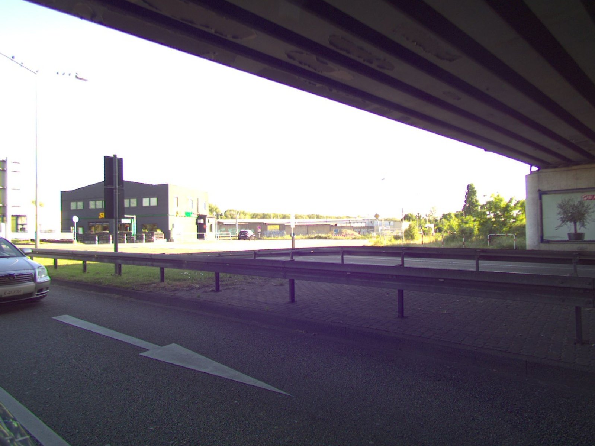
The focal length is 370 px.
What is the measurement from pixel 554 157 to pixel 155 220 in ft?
140

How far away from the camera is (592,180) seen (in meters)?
20.1

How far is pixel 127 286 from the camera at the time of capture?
8482mm

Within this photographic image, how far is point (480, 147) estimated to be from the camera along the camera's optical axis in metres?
16.8

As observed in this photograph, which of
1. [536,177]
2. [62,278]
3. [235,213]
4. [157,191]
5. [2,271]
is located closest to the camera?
[2,271]

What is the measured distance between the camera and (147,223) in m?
48.1

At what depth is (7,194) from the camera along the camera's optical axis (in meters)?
20.4

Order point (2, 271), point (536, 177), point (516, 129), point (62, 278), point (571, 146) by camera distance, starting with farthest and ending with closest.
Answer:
point (536, 177) > point (571, 146) > point (516, 129) > point (62, 278) > point (2, 271)

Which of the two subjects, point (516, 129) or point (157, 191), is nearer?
point (516, 129)

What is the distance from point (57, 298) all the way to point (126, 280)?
62.6 inches

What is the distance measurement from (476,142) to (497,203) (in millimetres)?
38739

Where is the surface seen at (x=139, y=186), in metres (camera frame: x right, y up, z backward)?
(-20.94, 4.72, -48.45)

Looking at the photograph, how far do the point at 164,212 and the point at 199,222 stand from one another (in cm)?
717

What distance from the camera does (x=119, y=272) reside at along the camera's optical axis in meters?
11.8

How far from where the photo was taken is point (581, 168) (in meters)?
20.4

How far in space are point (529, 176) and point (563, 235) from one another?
12.1 ft

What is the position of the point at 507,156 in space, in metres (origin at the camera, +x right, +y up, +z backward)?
(10.56, 3.25, -19.04)

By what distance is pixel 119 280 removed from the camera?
31.1 feet

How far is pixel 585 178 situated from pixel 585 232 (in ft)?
9.22

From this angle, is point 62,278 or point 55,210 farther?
point 55,210

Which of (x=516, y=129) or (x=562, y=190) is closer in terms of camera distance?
(x=516, y=129)

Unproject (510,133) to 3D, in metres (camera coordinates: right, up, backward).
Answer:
(9.01, 3.69, -16.04)

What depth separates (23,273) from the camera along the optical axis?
24.8ft
